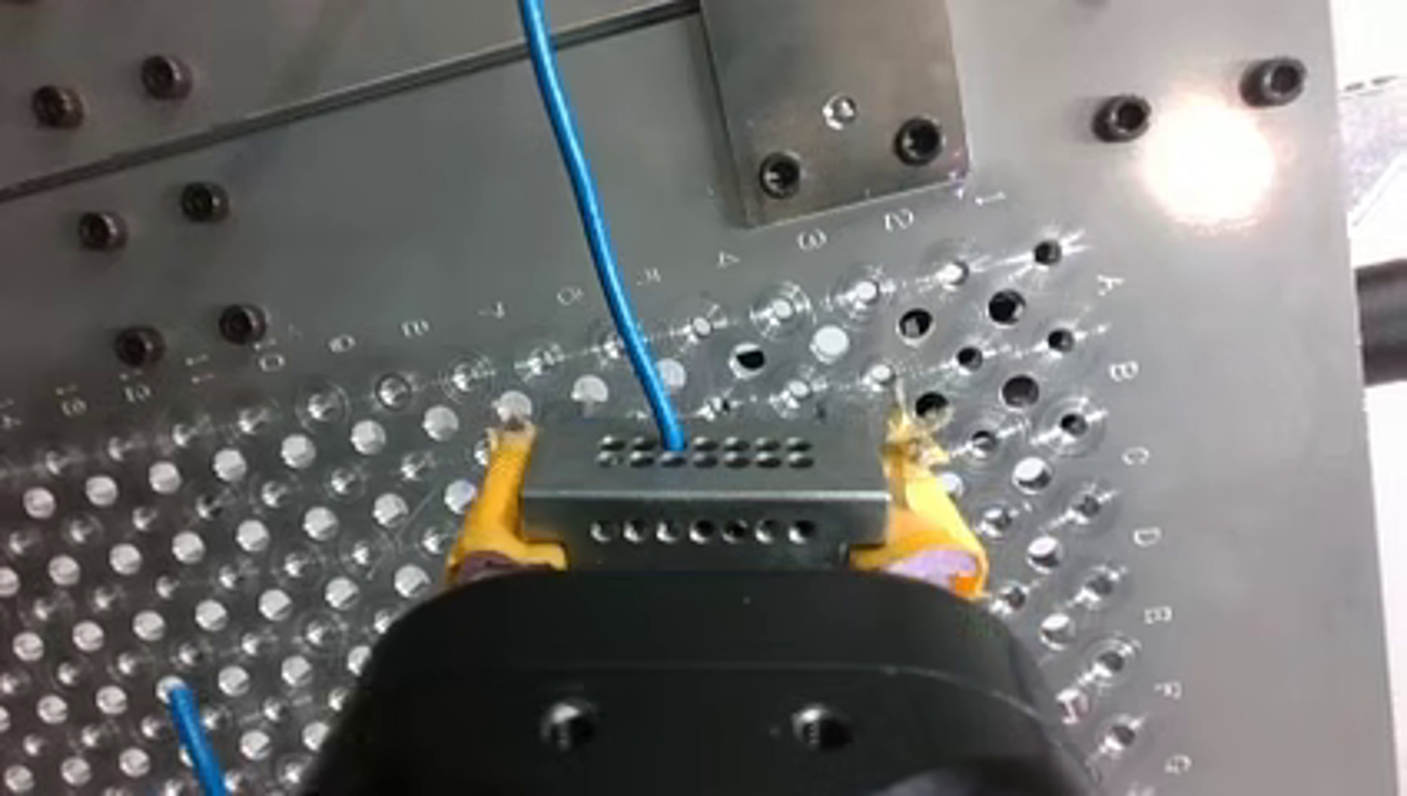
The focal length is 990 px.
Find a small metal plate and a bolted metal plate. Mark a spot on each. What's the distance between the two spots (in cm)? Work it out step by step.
Small metal plate: pixel (824, 101), depth ≈ 21.9 cm
Bolted metal plate: pixel (1096, 303), depth ≈ 22.5 cm
Gap in the image plane ≈ 7.6 cm
Depth gap = 22.5 − 21.9 = 0.6 cm
Total distance = √(gap in the image plane² + depth gap²) = √(7.6² + 0.6²) = 7.6 cm
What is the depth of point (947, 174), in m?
0.217
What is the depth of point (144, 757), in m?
0.290
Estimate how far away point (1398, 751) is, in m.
0.255
